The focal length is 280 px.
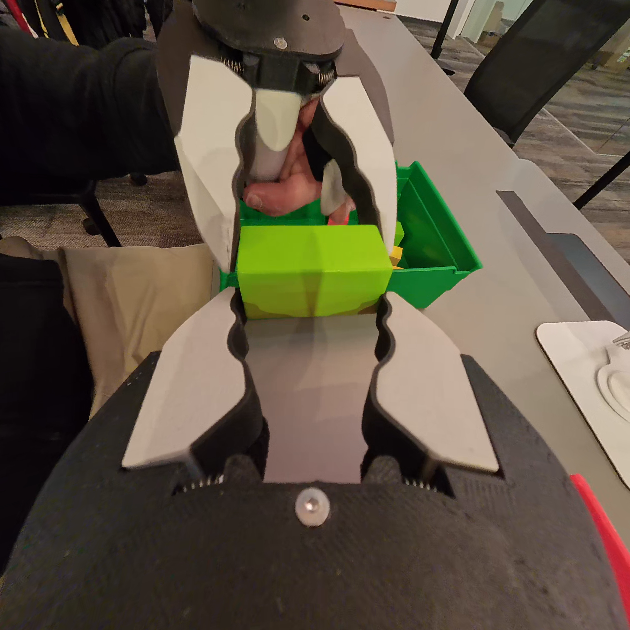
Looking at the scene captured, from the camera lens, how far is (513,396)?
356 millimetres

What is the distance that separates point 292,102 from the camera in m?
0.150

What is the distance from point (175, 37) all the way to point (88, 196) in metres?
0.311

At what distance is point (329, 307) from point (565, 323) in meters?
0.481

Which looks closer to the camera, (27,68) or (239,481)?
(239,481)

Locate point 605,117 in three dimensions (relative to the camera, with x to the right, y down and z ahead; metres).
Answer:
(3.159, -2.153, 3.102)

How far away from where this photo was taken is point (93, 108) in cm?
23.1

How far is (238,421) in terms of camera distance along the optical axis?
6.9cm

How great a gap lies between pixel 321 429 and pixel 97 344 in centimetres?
25.4

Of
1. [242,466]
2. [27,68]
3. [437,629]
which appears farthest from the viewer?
[27,68]

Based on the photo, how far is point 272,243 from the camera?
11.4 cm

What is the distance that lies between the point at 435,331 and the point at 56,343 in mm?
302

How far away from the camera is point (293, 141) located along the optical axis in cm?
18.2

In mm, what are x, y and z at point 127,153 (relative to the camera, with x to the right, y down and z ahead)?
(-174, -149, 256)

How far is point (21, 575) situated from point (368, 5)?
1.991 m

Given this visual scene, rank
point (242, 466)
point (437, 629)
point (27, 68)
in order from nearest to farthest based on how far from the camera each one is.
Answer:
point (437, 629)
point (242, 466)
point (27, 68)

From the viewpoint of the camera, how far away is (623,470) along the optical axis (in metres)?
0.324

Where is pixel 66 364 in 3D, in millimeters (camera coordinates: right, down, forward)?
(-220, 44, 246)

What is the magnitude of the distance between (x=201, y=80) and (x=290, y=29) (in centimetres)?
5.2

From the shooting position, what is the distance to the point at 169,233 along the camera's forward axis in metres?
1.299

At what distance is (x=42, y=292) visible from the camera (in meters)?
0.244

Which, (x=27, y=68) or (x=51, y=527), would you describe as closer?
(x=51, y=527)

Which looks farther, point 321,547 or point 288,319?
point 288,319
